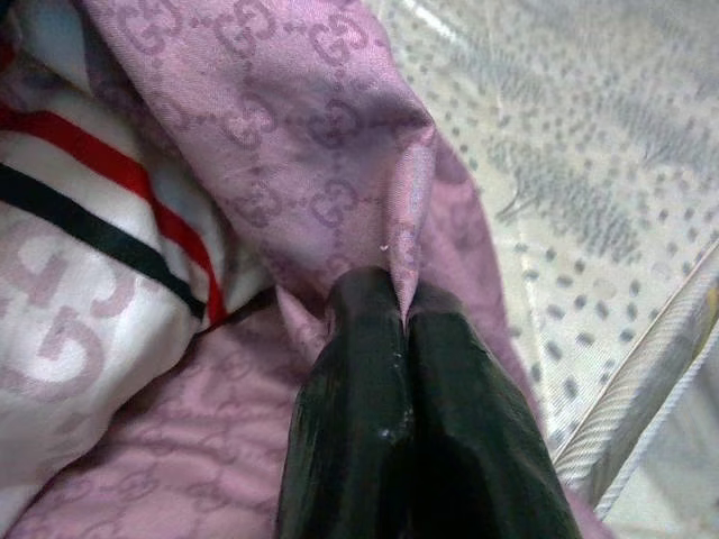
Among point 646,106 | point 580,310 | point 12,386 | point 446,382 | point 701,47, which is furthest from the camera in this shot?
point 701,47

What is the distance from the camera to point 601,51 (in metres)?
0.412

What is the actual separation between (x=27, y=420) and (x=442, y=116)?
0.870 ft

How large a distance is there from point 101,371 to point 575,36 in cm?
47.1

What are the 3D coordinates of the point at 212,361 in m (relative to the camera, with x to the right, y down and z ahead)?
(-0.049, 0.030, 0.146)

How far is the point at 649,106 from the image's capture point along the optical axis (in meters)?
0.366

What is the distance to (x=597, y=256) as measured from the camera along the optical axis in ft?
0.785

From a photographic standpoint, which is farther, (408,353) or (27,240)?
(27,240)

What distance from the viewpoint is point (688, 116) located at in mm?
366

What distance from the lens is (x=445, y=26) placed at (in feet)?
1.233

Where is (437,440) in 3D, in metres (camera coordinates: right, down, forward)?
(0.009, 0.022, 0.057)

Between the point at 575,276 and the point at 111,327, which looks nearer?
the point at 111,327

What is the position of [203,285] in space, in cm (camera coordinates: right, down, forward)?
(-4.8, 0.5, 13.5)

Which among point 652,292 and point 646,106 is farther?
point 646,106

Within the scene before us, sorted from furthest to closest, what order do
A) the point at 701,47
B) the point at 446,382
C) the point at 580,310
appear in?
the point at 701,47 > the point at 580,310 > the point at 446,382

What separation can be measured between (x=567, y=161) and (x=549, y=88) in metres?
0.091

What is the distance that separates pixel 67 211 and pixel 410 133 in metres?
0.087

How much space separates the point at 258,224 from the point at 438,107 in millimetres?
227

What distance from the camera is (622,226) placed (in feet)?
0.855

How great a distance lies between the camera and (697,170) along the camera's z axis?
0.317 m

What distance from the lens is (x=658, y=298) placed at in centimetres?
22.9

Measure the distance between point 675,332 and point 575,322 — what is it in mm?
53

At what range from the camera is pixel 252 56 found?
93 millimetres
